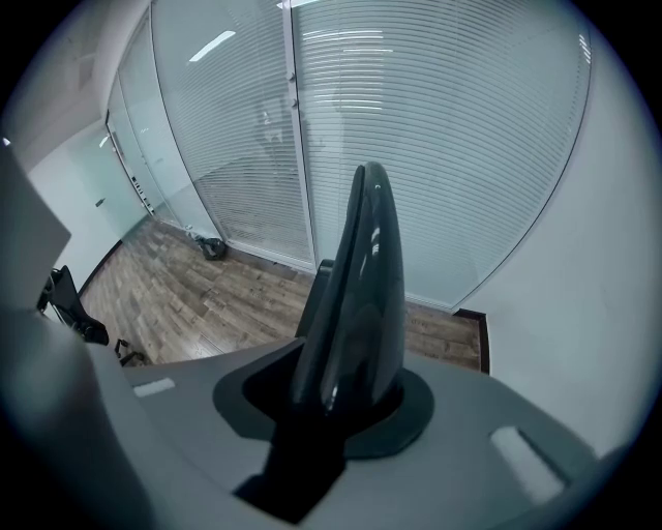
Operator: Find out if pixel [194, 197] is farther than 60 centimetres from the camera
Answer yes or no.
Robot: yes
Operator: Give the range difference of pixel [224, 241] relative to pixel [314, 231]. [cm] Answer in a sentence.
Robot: Relative to the camera, pixel [224, 241] is deeper than pixel [314, 231] by 53.8 centimetres.
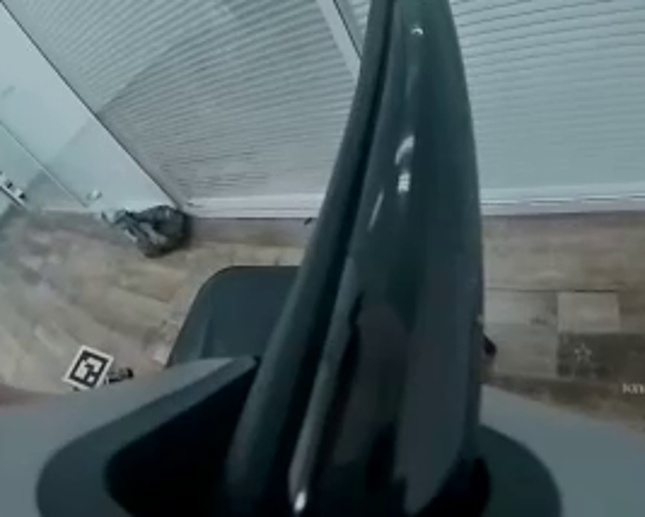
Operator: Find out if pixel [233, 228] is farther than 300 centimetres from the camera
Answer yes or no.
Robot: no
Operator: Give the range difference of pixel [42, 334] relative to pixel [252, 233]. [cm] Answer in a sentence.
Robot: Relative to the camera, pixel [42, 334] is deeper than pixel [252, 233] by 24.5 centimetres.
